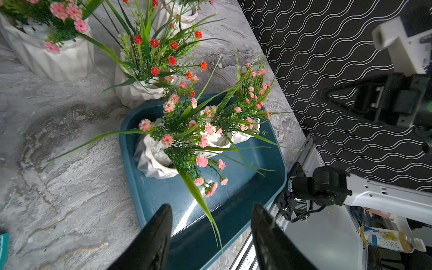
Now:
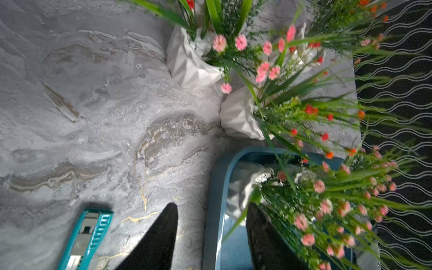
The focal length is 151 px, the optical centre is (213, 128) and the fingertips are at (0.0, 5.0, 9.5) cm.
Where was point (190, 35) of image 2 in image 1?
[20, 19]
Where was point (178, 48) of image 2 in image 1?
[8, 36]
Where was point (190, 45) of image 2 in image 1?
[16, 26]
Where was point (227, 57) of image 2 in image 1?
[62, 27]
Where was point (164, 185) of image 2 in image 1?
[73, 181]
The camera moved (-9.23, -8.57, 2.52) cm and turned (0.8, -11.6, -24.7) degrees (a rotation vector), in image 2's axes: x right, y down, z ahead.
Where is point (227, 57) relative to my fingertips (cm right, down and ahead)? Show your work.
Same point in image 1: (62, 27)
Lens distortion: small
Without the rotation = (62, 27) rotated by (-0.8, 11.6, 24.7) degrees = (158, 2)
Disparity in x = 158 - 227 = -69 px
Pixels from centre = 158 - 213 = -55 px
Depth = (focal length * move right - pixels from centre * move ahead) / disparity = (151 * (-9.23) - (-55) * 2.52) / (-69) = (-1393.73 - (-138.6)) / (-69) = -1255.13 / (-69) = 18.2 cm
Right of the camera ≈ 1.7 cm
Down from the camera ≈ -8.0 cm
From the fingertips = (right, down, depth) - fingertips = (1.7, -8.0, 18.2) - (0.0, 5.0, 9.5) = (1.7, -13.0, 8.7) cm
Between the fingers? no
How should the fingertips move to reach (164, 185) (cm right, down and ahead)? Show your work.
Same point in image 1: (73, 181)
Lens distortion: small
Without the rotation = (73, 181) rotated by (-0.8, 11.6, 24.7) degrees = (113, 127)
Disparity in y = 127 - 185 = -58 px
Pixels from centre = 127 - 128 = -1 px
Depth = (focal length * move down - pixels from centre * move ahead) / disparity = (151 * (-8.57) - (-1) * 2.52) / (-58) = (-1294.07 - (-2.52)) / (-58) = -1291.55 / (-58) = 22.3 cm
Right of the camera ≈ -7.2 cm
Down from the camera ≈ 7.8 cm
From the fingertips = (right, down, depth) - fingertips = (-7.2, 7.8, 22.3) - (0.0, 5.0, 9.5) = (-7.2, 2.8, 12.8) cm
Between the fingers? no
